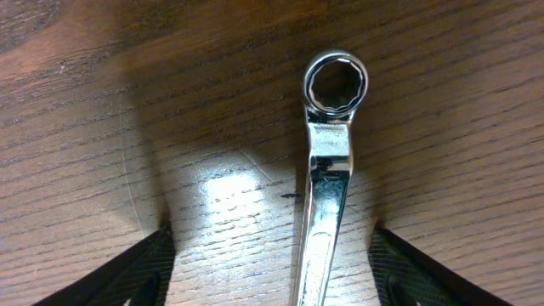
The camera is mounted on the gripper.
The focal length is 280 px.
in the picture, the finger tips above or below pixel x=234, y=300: above
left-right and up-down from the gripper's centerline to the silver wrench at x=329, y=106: right by 16 mm, up by 52 mm
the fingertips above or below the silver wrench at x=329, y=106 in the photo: below
